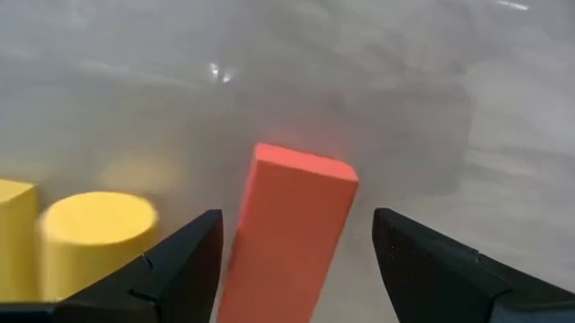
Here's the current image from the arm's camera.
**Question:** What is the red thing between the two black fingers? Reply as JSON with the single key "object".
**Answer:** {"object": "rectangular block"}

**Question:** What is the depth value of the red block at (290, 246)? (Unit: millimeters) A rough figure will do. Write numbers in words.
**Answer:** one hundred six millimetres

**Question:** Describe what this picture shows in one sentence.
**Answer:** A red block stands between two black gripper fingers on a shiny grey surface, with a yellow cylinder and another yellow object at the left.

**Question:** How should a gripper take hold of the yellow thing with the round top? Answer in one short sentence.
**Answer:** Grip it by opposite points on its curved side.

